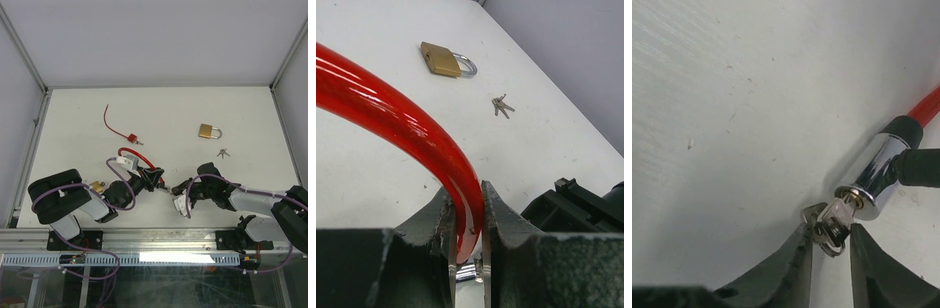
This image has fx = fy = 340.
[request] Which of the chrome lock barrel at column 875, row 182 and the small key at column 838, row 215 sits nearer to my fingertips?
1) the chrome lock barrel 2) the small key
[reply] 2)
